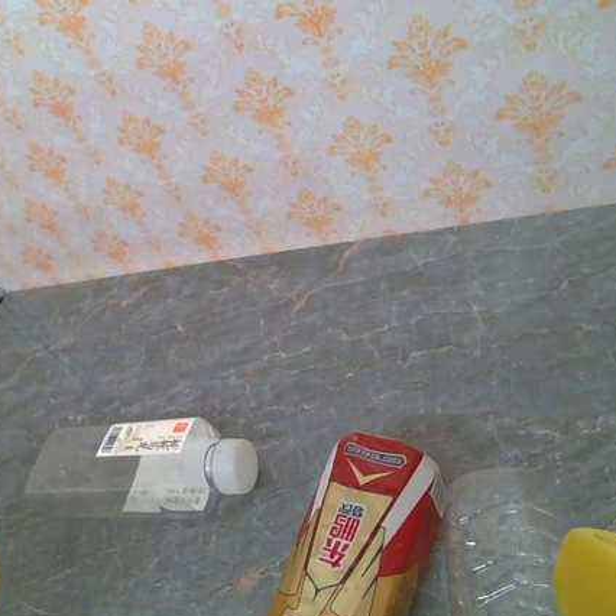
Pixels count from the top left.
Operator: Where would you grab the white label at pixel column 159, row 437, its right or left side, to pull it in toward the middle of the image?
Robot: right
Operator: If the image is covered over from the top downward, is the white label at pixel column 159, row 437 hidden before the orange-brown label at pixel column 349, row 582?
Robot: yes
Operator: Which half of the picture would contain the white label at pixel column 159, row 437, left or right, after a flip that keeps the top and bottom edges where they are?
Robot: right
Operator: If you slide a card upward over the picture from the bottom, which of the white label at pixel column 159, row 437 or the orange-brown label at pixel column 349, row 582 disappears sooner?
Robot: the orange-brown label
